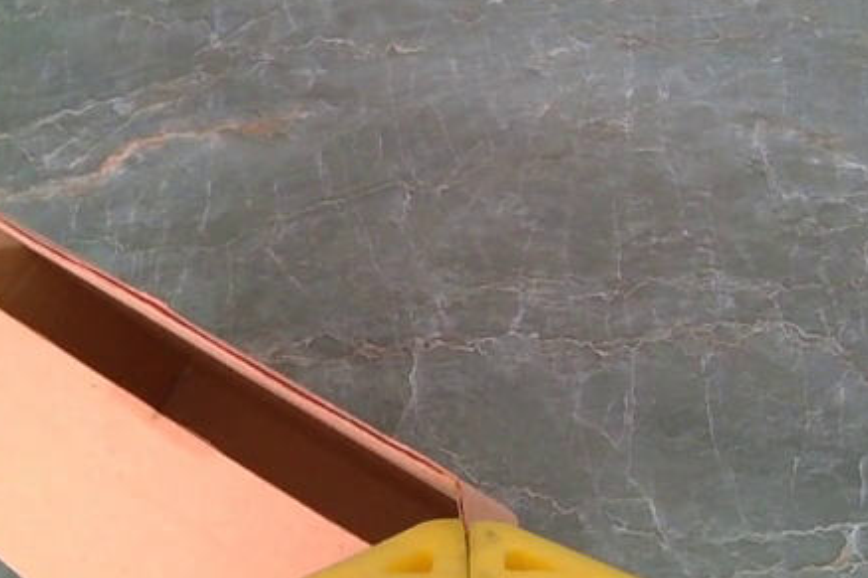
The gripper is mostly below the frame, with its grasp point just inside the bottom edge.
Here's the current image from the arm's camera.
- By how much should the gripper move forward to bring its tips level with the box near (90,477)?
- 45 mm
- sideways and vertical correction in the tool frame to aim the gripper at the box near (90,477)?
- 72 mm to the left; 26 mm down
